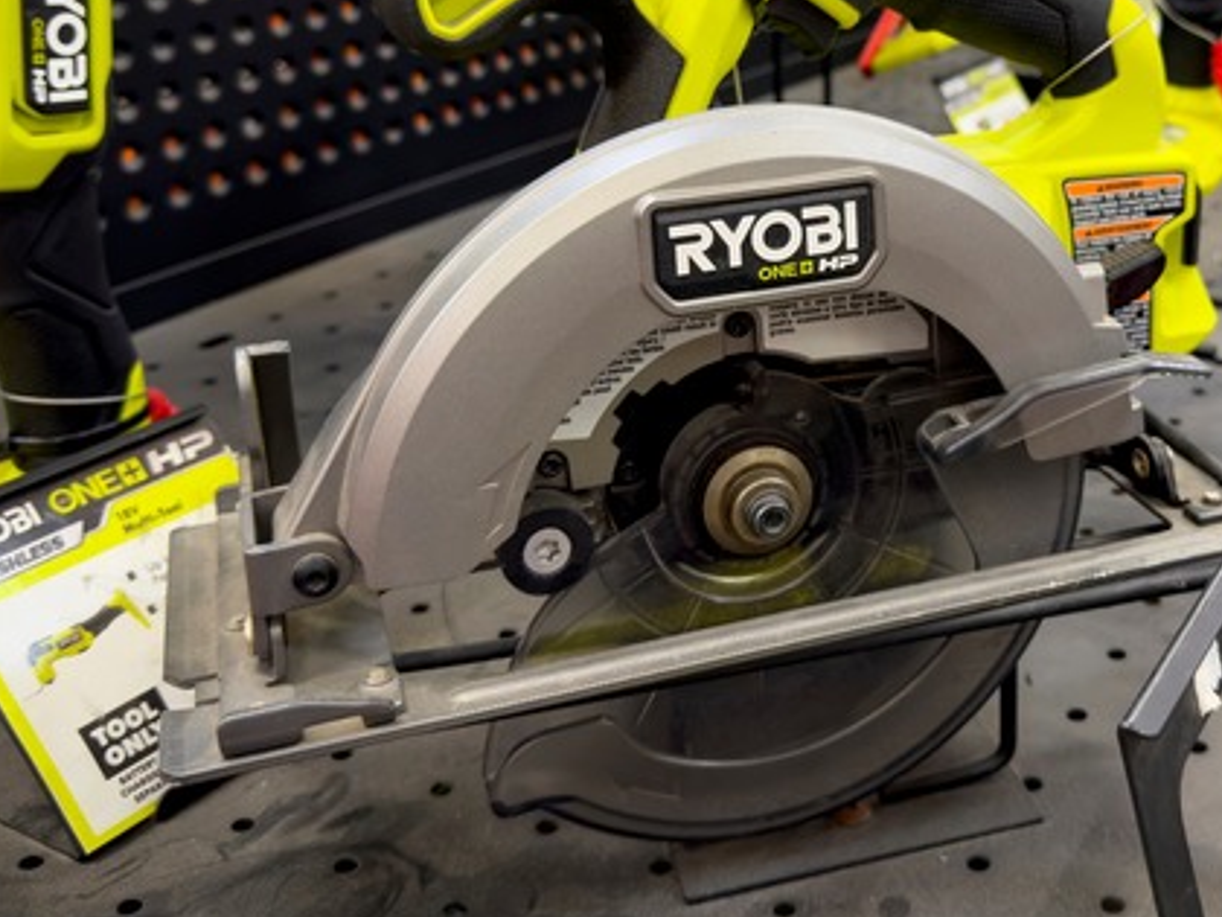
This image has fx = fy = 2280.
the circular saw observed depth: 0.583 m
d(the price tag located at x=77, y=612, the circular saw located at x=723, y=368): 0.203 m
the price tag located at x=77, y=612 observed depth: 0.635 m
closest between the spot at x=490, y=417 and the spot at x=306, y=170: The spot at x=490, y=417
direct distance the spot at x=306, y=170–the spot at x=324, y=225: 0.028 m
